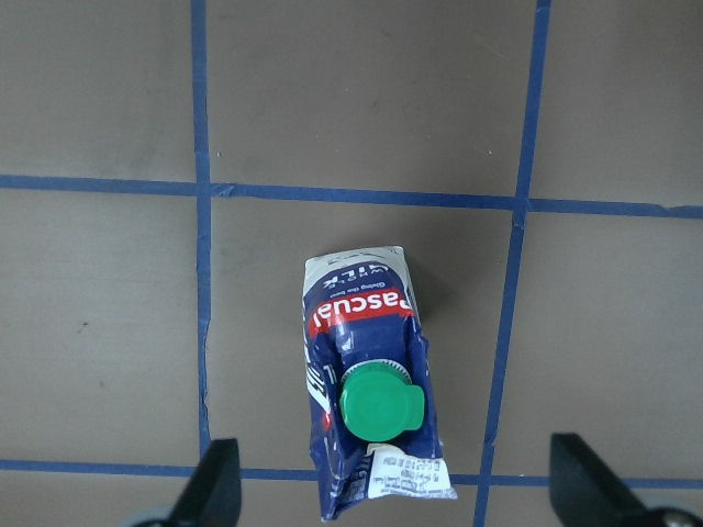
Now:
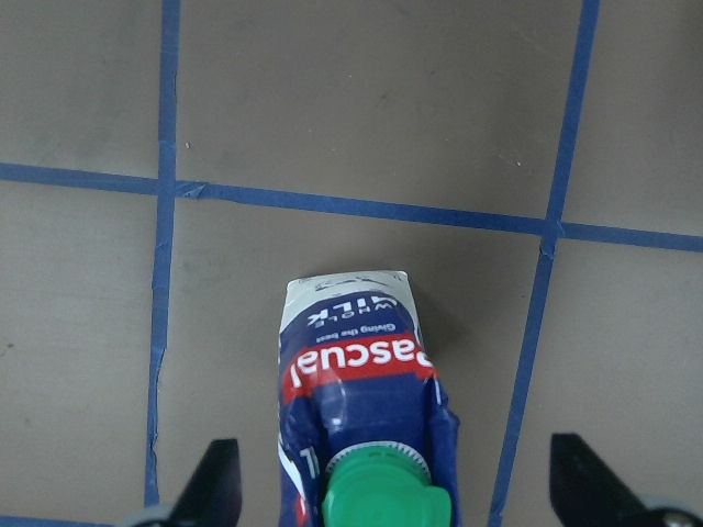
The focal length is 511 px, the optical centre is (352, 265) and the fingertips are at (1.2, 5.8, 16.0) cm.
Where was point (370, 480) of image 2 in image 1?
[370, 383]
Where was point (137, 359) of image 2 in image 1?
[188, 329]
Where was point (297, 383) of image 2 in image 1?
[318, 324]
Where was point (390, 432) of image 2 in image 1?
[382, 352]
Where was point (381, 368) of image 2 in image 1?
[375, 311]
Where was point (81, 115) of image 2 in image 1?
[132, 135]
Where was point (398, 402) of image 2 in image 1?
[387, 333]
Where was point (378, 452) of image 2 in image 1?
[375, 366]
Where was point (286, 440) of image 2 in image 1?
[313, 360]
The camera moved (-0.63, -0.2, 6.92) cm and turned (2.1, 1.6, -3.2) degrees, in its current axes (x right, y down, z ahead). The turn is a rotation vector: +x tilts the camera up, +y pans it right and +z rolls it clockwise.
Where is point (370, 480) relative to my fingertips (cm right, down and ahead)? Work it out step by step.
Same point in image 1: (370, 383)
Lens distortion: small
Without the rotation = (370, 383) rotated by (-2.1, -1.6, 3.2) degrees = (349, 403)
Shift in y = 403 - 480 = -77 px
Pixels from centre = 403 - 265 = 138 px
Depth = (focal length * move down - pixels from centre * move ahead) / shift = (511 * (-0.2) - 138 * 6.92) / (-77) = (-102.2 - 954.96) / (-77) = -1057.16 / (-77) = 13.7 cm
Right of the camera = (x - centre x) * depth / focal length = (370 - 352) * 13.7 / 511 = 0.5 cm
Down from the camera = (y - centre y) * depth / focal length = (480 - 265) * 13.7 / 511 = 5.8 cm
From the fingertips = (right, down, depth) - fingertips = (0.5, 5.8, 13.7) - (1.2, 5.8, 16.0) = (-0.7, 0.0, -2.3) cm
Is that point where the fingertips would close? yes
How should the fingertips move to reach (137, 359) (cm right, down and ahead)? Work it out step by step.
Same point in image 1: (188, 329)
Lens distortion: small
Without the rotation = (188, 329) rotated by (-2.1, -1.6, 3.2) degrees = (167, 339)
Shift in x = 167 - 137 = 30 px
Pixels from centre = 167 - 352 = -185 px
Depth = (focal length * move right - pixels from centre * move ahead) / shift = (511 * (-0.63) - (-185) * 6.92) / 30 = (-321.93 - (-1280.2)) / 30 = 958.27 / 30 = 31.9 cm
Right of the camera = (x - centre x) * depth / focal length = (137 - 352) * 31.9 / 511 = -13.4 cm
Down from the camera = (y - centre y) * depth / focal length = (359 - 265) * 31.9 / 511 = 5.9 cm
From the fingertips = (right, down, depth) - fingertips = (-13.4, 5.9, 31.9) - (1.2, 5.8, 16.0) = (-14.6, 0.1, 15.9) cm
Is that point where the fingertips would close? no
